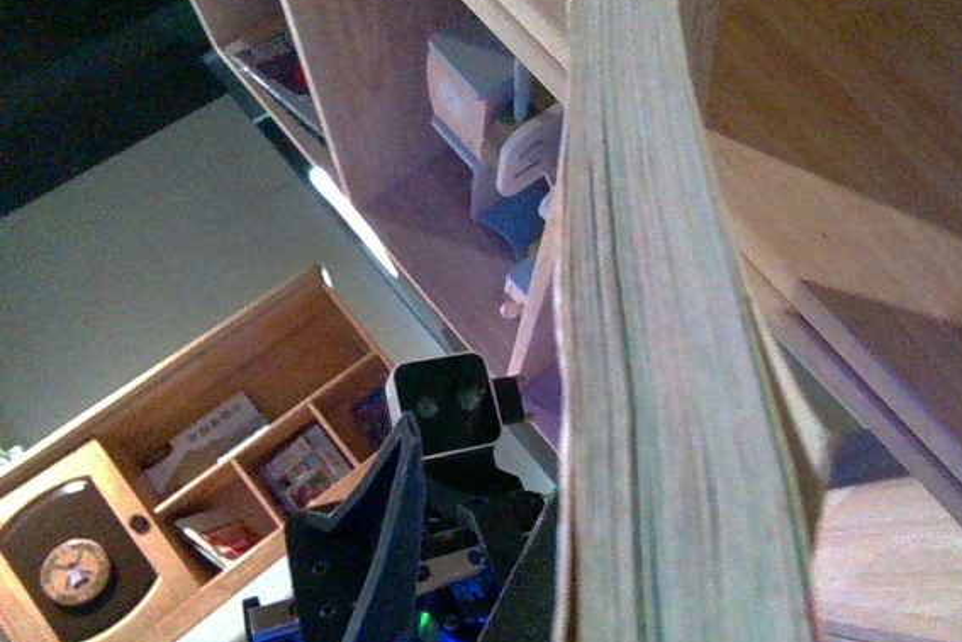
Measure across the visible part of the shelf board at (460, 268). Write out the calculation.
Physical size: about 13.6 cm
Edge pixels: (422, 294), (503, 241)
Size in the image = sqrt((503 - 422)^2 + (294 - 241)^2) = 97 px
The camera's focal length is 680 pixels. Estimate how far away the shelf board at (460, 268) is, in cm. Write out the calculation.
Distance = focal length * physical size / size in the image = 680 * 13.6 / 97 = 95.3 cm
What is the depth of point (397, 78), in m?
0.77
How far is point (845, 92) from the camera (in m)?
0.31
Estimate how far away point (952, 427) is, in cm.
26.8
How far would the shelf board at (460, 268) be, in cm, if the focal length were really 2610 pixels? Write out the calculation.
Distance = focal length * physical size / size in the image = 2610 * 13.6 / 97 = 365.9 cm
